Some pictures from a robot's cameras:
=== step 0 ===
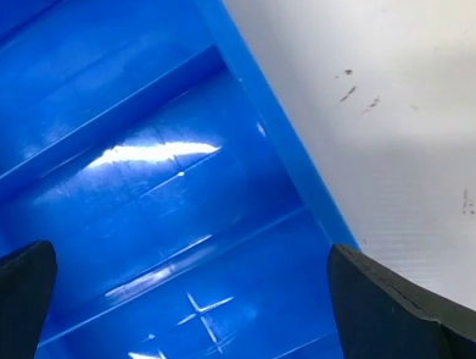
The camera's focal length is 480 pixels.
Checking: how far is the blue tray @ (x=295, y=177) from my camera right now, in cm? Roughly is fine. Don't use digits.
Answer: nineteen centimetres
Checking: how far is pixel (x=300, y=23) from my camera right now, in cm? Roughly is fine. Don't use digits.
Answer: twenty-seven centimetres
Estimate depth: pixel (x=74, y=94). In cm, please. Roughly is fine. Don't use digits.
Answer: twenty-eight centimetres
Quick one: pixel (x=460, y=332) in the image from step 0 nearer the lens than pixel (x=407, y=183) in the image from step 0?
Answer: yep
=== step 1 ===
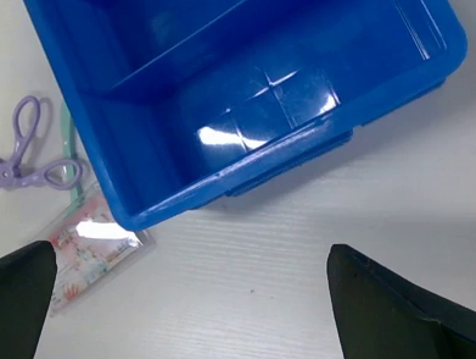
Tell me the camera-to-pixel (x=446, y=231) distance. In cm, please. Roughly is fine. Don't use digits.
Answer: twenty-nine centimetres
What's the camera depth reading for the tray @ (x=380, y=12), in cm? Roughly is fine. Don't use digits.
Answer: thirty centimetres
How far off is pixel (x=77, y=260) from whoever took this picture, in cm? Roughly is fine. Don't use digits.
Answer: thirty-seven centimetres
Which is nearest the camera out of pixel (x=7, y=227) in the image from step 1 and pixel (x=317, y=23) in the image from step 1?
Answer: pixel (x=317, y=23) in the image from step 1
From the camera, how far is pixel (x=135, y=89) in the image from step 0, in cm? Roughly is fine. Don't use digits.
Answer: twenty-seven centimetres
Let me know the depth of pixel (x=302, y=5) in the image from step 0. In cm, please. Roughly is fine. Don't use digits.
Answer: twenty-six centimetres
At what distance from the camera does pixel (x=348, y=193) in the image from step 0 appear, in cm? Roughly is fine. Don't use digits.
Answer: twenty-seven centimetres
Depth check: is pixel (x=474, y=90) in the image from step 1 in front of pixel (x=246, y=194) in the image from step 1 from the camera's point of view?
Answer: yep
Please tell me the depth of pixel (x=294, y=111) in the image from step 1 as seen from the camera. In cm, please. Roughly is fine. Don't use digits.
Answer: thirty-two centimetres
